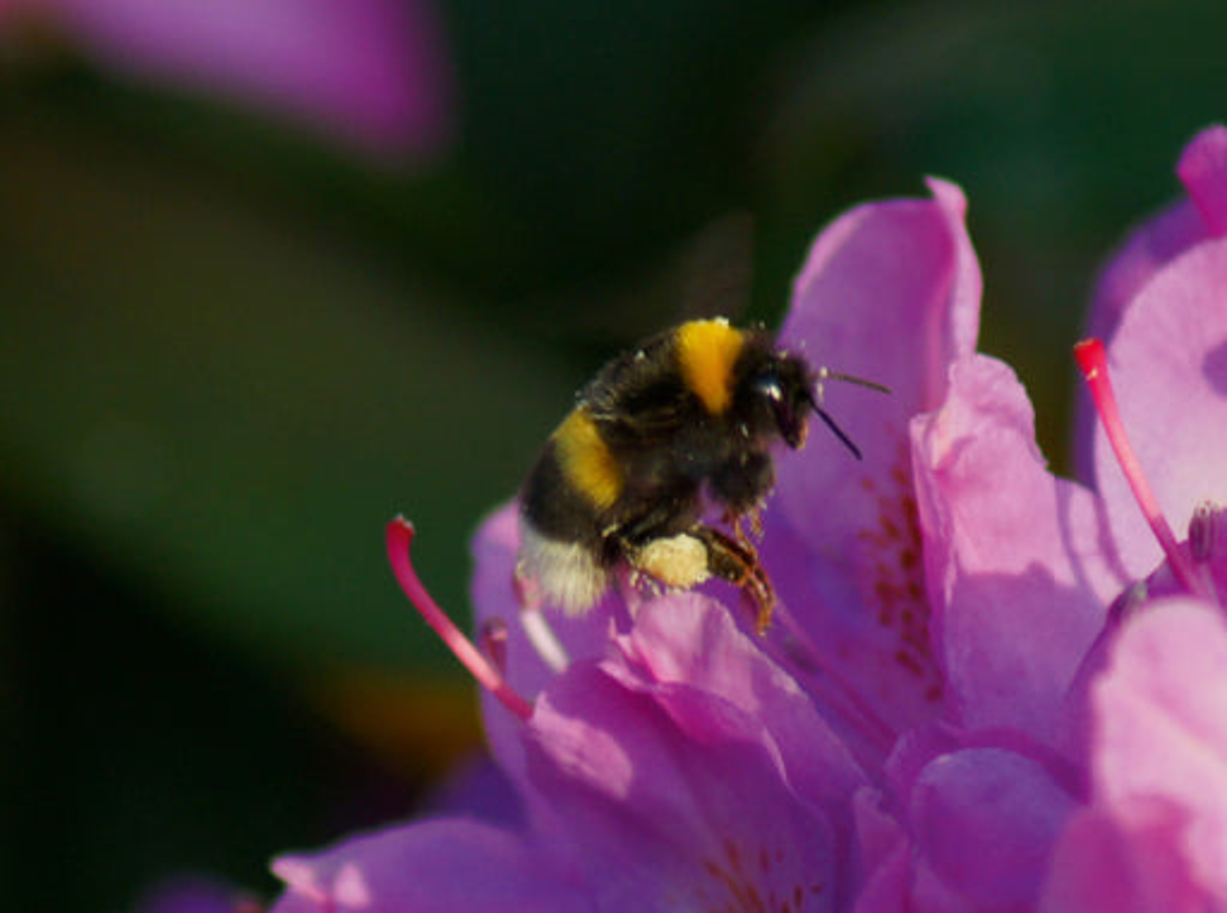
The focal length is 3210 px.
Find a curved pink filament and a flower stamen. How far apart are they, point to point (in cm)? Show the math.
Curved pink filament: at (444, 624), depth ≈ 14.9 cm
Flower stamen: at (1129, 461), depth ≈ 13.7 cm
Difference in the image plane ≈ 3.1 cm
Depth difference = 14.9 − 13.7 = 1.2 cm
Straight-line distance = √(difference in the image plane² + depth difference²) = √(3.1² + 1.2²) = 3.3 cm
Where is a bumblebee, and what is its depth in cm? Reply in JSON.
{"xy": [667, 468], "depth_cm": 15.3}
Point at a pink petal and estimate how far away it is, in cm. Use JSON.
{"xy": [868, 504], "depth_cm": 15.7}
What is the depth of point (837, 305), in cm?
15.6
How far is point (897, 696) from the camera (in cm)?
15.3
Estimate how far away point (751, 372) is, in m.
0.152
